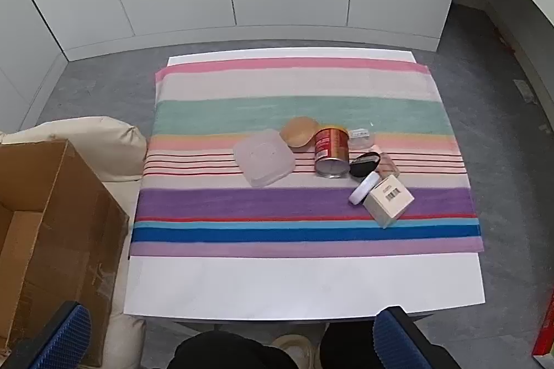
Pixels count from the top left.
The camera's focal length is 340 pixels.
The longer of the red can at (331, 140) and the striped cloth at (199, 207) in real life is the striped cloth.
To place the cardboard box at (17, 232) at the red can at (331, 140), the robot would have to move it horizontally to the right in the image.
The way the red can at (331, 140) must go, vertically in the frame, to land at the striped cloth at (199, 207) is down.
